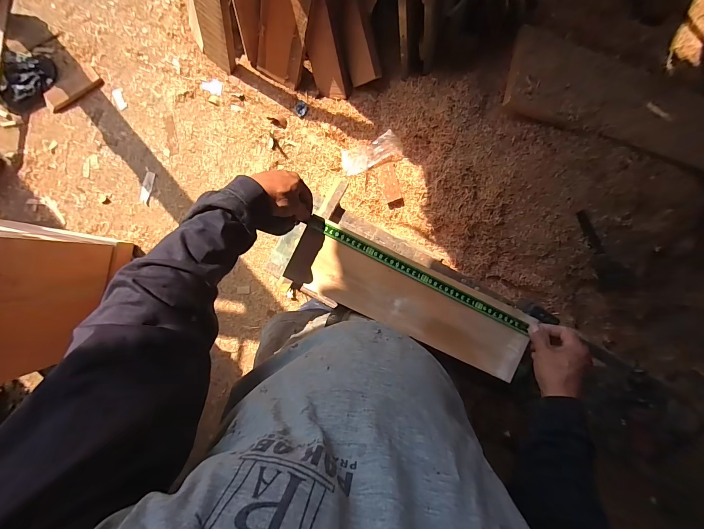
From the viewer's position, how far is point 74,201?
1.323 m

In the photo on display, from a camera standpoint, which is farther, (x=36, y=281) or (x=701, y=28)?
(x=701, y=28)

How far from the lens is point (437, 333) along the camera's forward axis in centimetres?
51.4

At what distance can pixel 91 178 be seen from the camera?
132.7cm

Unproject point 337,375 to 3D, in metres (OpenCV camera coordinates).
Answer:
(-0.014, 0.105, 0.296)

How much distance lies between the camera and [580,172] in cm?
103.0

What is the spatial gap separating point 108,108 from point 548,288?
1911 mm

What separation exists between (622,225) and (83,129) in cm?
210.1

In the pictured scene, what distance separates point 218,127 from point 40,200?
805 millimetres

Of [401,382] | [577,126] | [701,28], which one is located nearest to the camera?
[401,382]

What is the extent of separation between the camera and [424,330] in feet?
1.682

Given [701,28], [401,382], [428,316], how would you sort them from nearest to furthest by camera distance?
[401,382], [428,316], [701,28]

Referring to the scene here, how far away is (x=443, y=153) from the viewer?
1075 mm

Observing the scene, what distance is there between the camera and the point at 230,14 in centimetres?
112.2

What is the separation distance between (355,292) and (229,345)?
3.434ft

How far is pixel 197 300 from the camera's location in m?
0.333

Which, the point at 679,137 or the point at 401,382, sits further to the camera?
the point at 679,137

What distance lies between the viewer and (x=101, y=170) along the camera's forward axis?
4.363 feet

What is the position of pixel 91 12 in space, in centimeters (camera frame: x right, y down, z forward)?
(-108.8, -105.1, 130.9)

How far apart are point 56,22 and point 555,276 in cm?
222.6

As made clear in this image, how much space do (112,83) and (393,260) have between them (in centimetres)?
155.4

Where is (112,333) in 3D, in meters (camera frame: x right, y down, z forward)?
(-0.205, 0.059, 0.268)

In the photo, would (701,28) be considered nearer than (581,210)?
No
